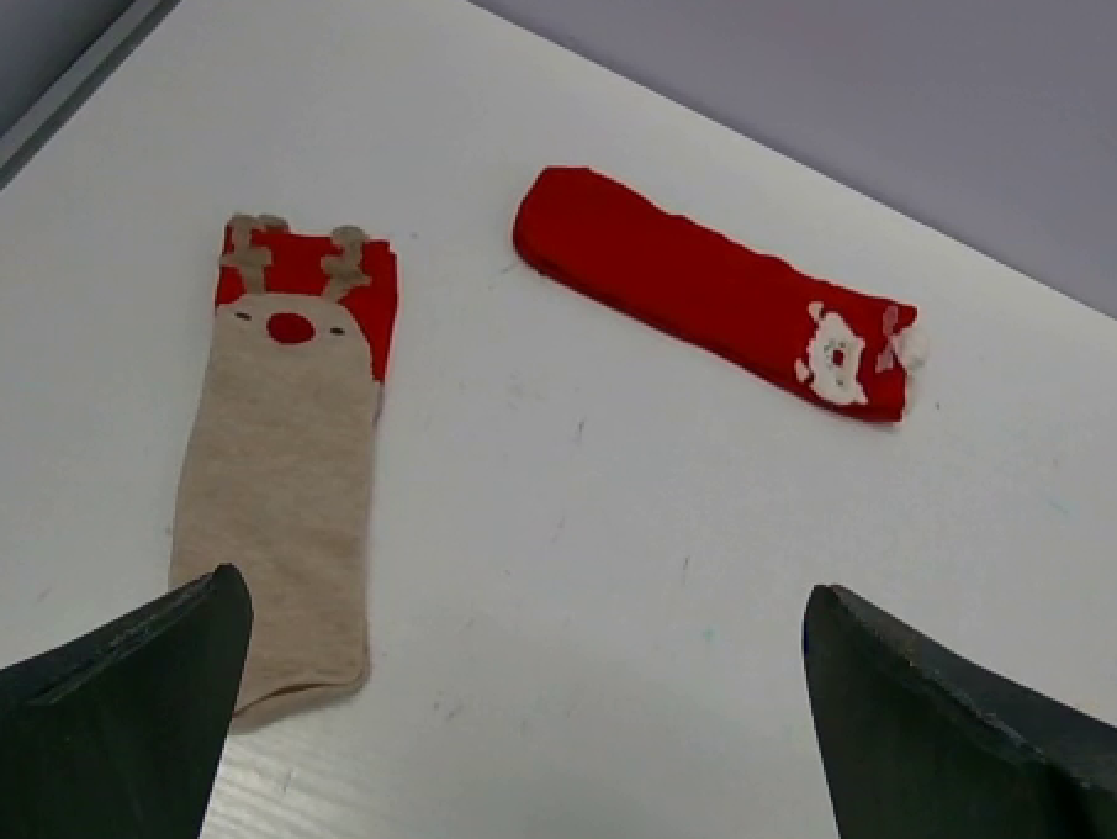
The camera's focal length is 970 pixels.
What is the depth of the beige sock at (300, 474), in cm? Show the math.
Real span ≈ 8.1 cm
Edges: (183, 465), (374, 481)
Span in pixels = √((374 − 183)² + (481 − 465)²) = 192 px
Distance from the camera = focal length × real span ÷ span in pixels = 970 × 8.1 ÷ 192 = 40.9 cm
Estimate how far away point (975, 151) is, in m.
0.59
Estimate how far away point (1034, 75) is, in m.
0.54
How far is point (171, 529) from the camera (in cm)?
40.4
